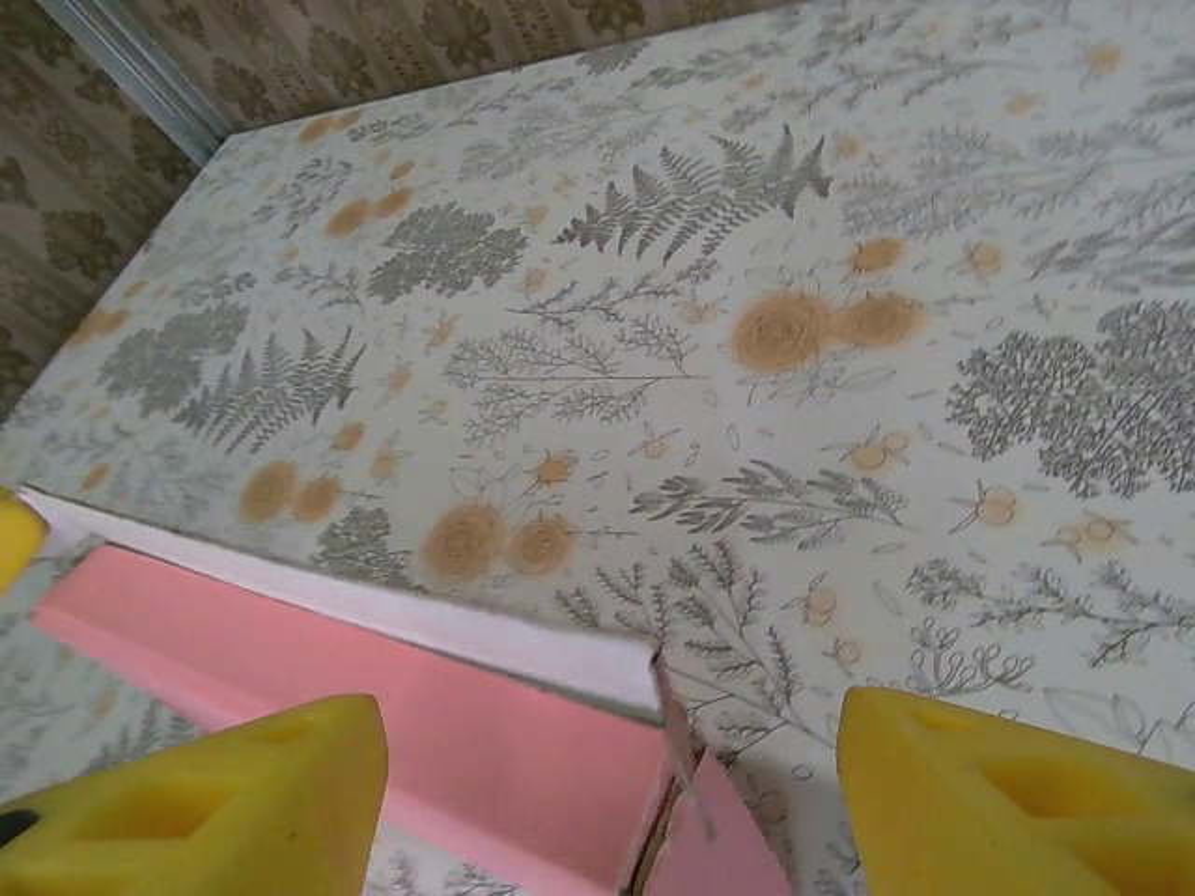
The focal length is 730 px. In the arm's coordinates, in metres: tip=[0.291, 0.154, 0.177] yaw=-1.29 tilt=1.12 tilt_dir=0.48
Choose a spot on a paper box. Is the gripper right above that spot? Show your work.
Paper box: pixel (542, 755)
Spot straight below the gripper: (701, 785)
Error right in the image ≈ -0.026 m
Error up in the image ≈ 0.007 m
Image right, in the arm's axes = (cos(yaw), sin(yaw)) = (cos(-1.29), sin(-1.29)) = (0.277, -0.961)
Image up, in the arm's axes = (-sin(yaw), cos(yaw)) = (0.961, 0.277)
Move = error right · image right + error up · image up = -0.026 · (0.277, -0.961) + 0.007 · (0.961, 0.277) = (0.000, 0.027) m
New position = tip + move = (0.291, 0.154) + (0.000, 0.027) = (0.291, 0.181) m
Distance to move = √(0.000² + 0.027²) = 0.027 m
Lined up (within 0.02 m)? 0.027 ≥ 0.02, so no
